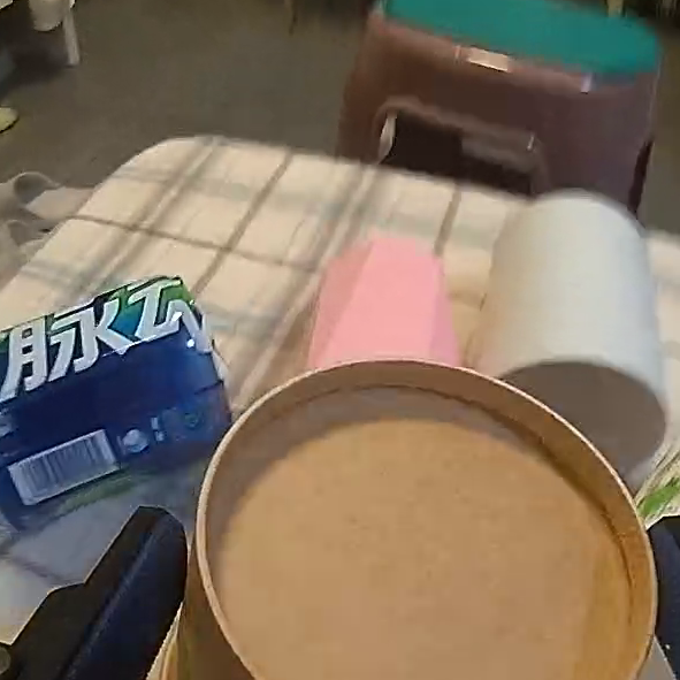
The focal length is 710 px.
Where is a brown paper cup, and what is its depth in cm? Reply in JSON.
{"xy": [425, 593], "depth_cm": 10.5}
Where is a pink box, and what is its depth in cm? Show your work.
Pixel: (380, 307)
Endpoints: (316, 302), (447, 299)
Apparent size = √((447 - 316)² + (302 - 299)²) = 131 px
True size ≈ 4.9 cm
Depth = focal length × true size / apparent size = 710 × 4.9 / 131 = 26.6 cm
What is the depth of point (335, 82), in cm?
160.0
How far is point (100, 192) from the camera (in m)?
0.38
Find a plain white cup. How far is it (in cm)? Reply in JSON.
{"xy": [572, 302], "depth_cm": 24.4}
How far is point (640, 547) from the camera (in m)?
0.11
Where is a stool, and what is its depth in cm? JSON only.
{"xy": [540, 89], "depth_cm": 65.3}
